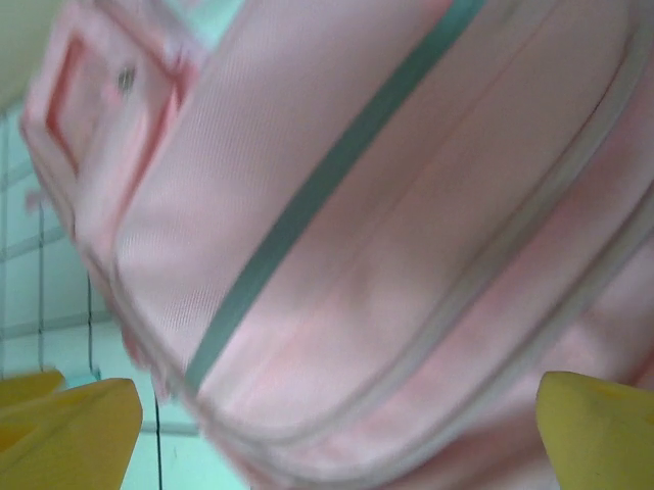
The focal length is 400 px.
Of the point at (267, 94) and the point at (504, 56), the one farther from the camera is the point at (267, 94).
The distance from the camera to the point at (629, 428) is 65 millimeters.
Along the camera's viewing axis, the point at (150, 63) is 208 millimeters out.
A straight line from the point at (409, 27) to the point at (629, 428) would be 134 millimeters long.
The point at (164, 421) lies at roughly 329 millimeters from the camera.
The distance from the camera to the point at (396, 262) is 138 millimeters.
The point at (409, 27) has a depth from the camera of 141 millimeters.
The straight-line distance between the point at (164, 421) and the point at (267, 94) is 282 millimeters.
